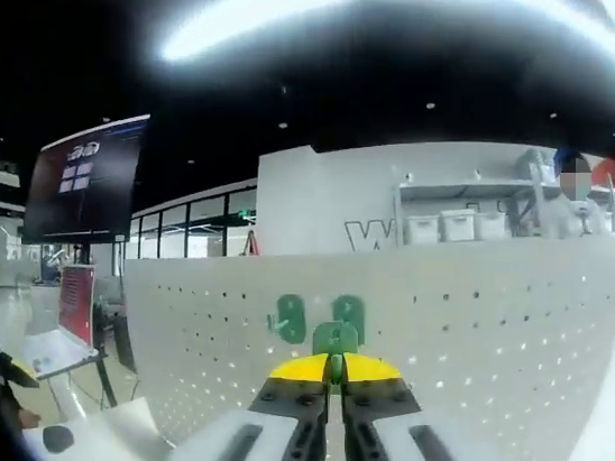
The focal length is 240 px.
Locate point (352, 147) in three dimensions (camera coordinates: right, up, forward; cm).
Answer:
(56.8, 108.0, 290.4)

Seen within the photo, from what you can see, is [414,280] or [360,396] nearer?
[360,396]

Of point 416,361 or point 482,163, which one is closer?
point 416,361

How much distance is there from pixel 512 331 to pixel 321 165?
9.803ft

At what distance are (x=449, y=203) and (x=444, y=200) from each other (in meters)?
0.072

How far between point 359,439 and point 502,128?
3.333 metres

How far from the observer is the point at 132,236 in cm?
508.7

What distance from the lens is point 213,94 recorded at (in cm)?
204.2

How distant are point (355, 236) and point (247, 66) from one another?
214.1cm

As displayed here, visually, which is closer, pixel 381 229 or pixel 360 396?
pixel 360 396

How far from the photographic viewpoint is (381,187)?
2665 mm

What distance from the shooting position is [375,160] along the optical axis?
2.738 m

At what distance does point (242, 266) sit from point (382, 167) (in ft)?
9.075

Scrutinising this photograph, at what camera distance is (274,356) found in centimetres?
20.0

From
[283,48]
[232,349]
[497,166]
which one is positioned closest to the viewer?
[232,349]

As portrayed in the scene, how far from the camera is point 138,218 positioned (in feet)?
16.919

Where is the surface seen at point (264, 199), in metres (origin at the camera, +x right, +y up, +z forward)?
(-0.557, 0.405, 3.011)

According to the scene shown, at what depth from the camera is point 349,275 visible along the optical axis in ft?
0.607

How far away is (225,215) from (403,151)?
10.200 feet

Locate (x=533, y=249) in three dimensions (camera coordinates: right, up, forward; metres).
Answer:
(0.187, -0.013, 0.130)

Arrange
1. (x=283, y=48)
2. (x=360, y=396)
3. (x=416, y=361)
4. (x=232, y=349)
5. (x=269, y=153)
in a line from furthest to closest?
(x=269, y=153) > (x=283, y=48) > (x=232, y=349) > (x=416, y=361) > (x=360, y=396)

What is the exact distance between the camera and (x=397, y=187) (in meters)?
1.965

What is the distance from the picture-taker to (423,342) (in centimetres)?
15.6
